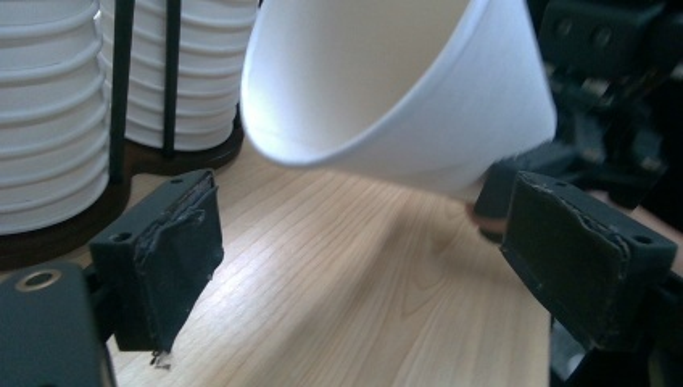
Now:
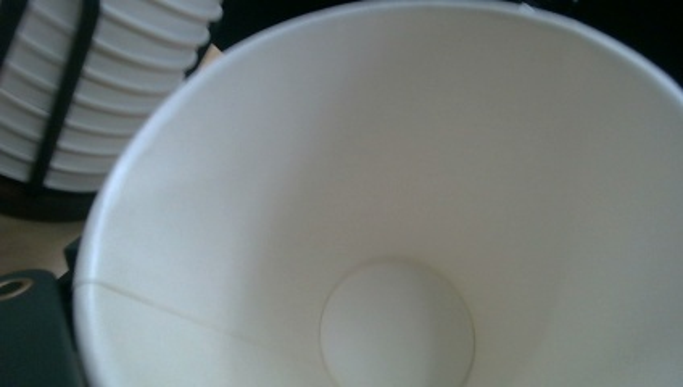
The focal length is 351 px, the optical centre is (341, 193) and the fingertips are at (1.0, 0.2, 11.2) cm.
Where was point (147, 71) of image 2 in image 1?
[224, 33]
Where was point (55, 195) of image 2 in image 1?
[183, 156]
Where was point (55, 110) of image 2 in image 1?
[168, 84]
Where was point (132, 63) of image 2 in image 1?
[212, 29]
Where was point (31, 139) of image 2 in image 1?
[157, 112]
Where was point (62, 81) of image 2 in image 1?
[168, 57]
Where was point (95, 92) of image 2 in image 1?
[192, 62]
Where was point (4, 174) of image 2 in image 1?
[145, 144]
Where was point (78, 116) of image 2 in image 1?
[185, 86]
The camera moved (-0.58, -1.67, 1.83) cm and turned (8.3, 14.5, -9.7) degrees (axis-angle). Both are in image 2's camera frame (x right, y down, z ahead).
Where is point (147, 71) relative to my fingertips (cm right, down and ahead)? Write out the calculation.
Same point in image 1: (224, 33)
Lens distortion: small
Without the rotation = (224, 33) rotated by (-8.3, -14.5, 9.7) degrees = (153, 51)
Disparity in y = 51 - 71 = -20 px
Pixels from centre = 51 - 193 = -142 px
Depth = (focal length * move down - pixels from centre * move ahead) / disparity = (351 * (-1.67) - (-142) * 1.83) / (-20) = (-586.17 - (-259.86)) / (-20) = -326.31 / (-20) = 16.3 cm
Right of the camera = (x - centre x) * depth / focal length = (147 - 341) * 16.3 / 351 = -9.0 cm
Down from the camera = (y - centre y) * depth / focal length = (71 - 193) * 16.3 / 351 = -5.7 cm
Offset = (right, down, depth) - fingertips = (-9.0, -5.7, 16.3) - (1.0, 0.2, 11.2) = (-10.0, -5.9, 5.1) cm
Between the fingers? no
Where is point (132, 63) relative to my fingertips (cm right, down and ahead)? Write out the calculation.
Same point in image 1: (212, 29)
Lens distortion: small
Without the rotation = (212, 29) rotated by (-8.3, -14.5, 9.7) degrees = (140, 44)
Disparity in y = 44 - 63 = -19 px
Pixels from centre = 44 - 193 = -149 px
Depth = (focal length * move down - pixels from centre * move ahead) / disparity = (351 * (-1.67) - (-149) * 1.83) / (-19) = (-586.17 - (-272.67)) / (-19) = -313.5 / (-19) = 16.5 cm
Right of the camera = (x - centre x) * depth / focal length = (132 - 341) * 16.5 / 351 = -9.8 cm
Down from the camera = (y - centre y) * depth / focal length = (63 - 193) * 16.5 / 351 = -6.1 cm
Offset = (right, down, depth) - fingertips = (-9.8, -6.1, 16.5) - (1.0, 0.2, 11.2) = (-10.8, -6.3, 5.3) cm
Between the fingers? no
